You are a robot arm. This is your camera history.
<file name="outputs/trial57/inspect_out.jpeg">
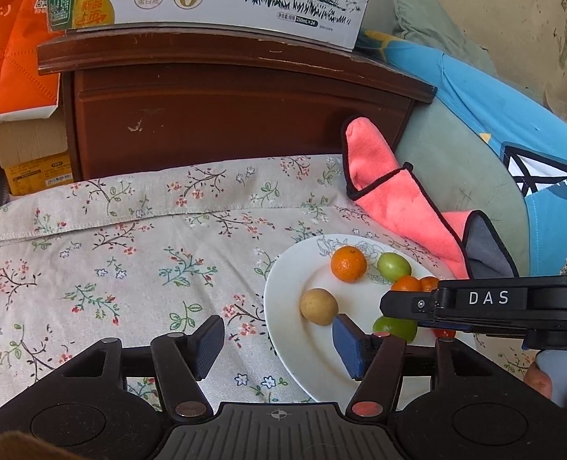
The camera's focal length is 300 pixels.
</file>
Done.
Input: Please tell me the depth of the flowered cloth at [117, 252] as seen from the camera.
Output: 237 millimetres.
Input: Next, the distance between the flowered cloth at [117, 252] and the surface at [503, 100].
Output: 475 millimetres.
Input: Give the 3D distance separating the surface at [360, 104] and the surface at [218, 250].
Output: 262 millimetres.
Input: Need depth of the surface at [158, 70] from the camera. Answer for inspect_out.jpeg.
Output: 233 millimetres.
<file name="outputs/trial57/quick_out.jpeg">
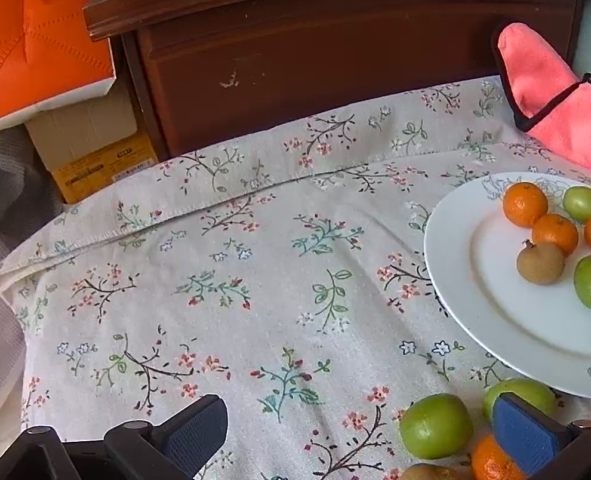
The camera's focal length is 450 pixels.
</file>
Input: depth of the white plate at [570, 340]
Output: 210 millimetres.
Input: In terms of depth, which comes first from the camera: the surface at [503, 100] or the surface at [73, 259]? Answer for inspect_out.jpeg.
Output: The surface at [73, 259].
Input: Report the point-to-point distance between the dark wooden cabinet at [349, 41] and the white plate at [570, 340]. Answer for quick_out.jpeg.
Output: 283 millimetres.
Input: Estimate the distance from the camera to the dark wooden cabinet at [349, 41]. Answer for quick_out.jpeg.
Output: 347 millimetres.
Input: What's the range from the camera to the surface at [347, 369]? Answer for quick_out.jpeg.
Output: 227 millimetres.
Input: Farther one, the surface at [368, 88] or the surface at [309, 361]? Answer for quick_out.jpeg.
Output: The surface at [368, 88].
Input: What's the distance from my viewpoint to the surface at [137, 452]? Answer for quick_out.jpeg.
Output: 82 millimetres.
